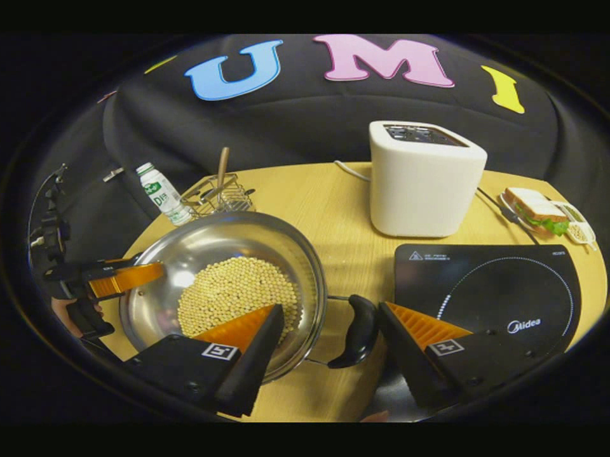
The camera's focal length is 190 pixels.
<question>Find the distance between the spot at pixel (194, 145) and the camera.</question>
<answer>about 58.8 centimeters</answer>
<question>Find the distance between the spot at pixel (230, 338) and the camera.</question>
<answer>about 8.7 centimeters</answer>
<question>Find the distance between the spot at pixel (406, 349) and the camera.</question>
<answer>about 7.3 centimeters</answer>
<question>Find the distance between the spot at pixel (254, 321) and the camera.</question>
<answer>about 11.3 centimeters</answer>
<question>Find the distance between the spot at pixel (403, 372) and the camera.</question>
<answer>about 6.5 centimeters</answer>
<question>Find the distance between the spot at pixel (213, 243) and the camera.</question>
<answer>about 22.6 centimeters</answer>
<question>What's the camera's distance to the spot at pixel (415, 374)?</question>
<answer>about 5.3 centimeters</answer>
